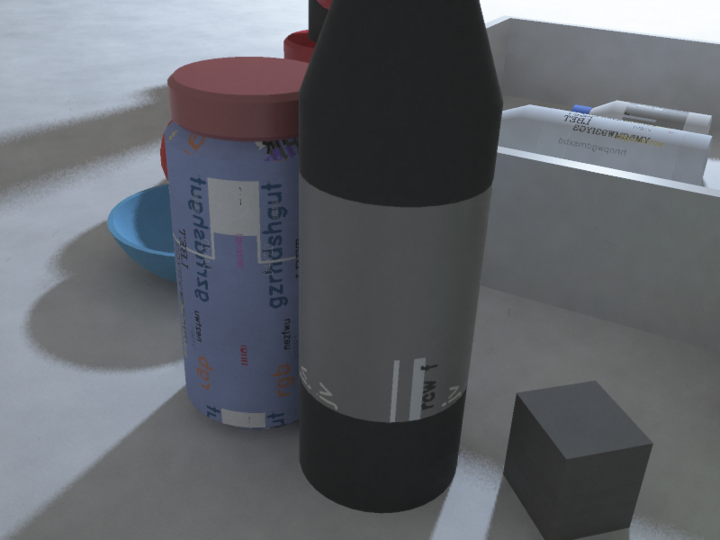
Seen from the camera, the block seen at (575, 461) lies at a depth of 9.4 inches.
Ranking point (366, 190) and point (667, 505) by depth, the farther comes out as point (667, 505).
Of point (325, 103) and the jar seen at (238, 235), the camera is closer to point (325, 103).
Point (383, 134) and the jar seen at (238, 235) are 2.9 inches apart.
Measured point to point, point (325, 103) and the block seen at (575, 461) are 5.3 inches apart.
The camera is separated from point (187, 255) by 10.5 inches.
